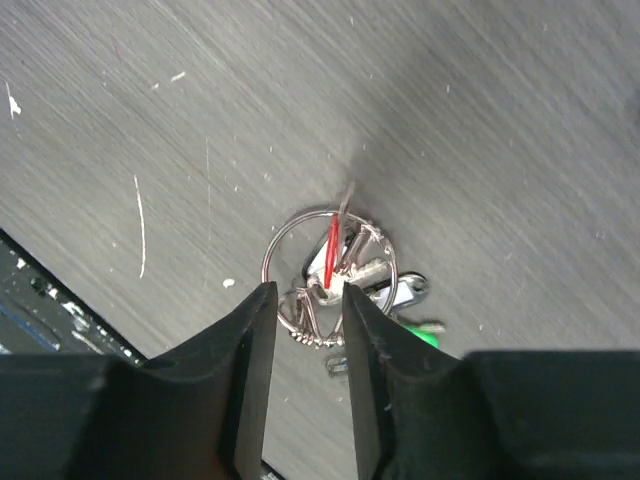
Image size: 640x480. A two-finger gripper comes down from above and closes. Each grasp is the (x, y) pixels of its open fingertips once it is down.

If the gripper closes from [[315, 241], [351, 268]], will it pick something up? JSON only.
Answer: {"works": false, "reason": "slips"}

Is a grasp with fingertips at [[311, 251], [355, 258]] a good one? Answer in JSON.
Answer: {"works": true}

